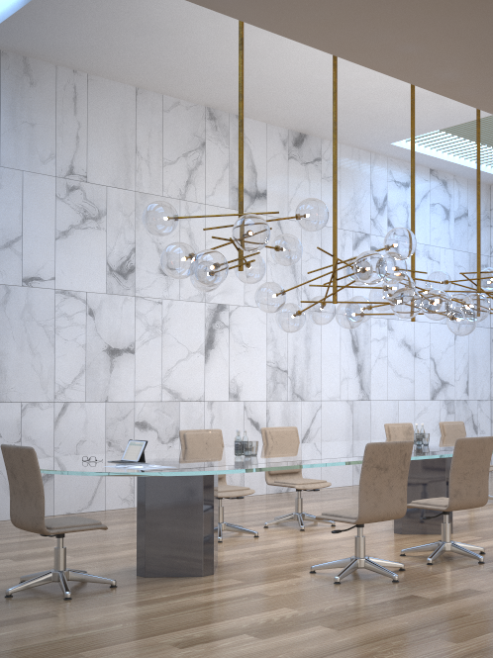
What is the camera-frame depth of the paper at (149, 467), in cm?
592.0
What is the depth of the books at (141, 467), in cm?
599.4
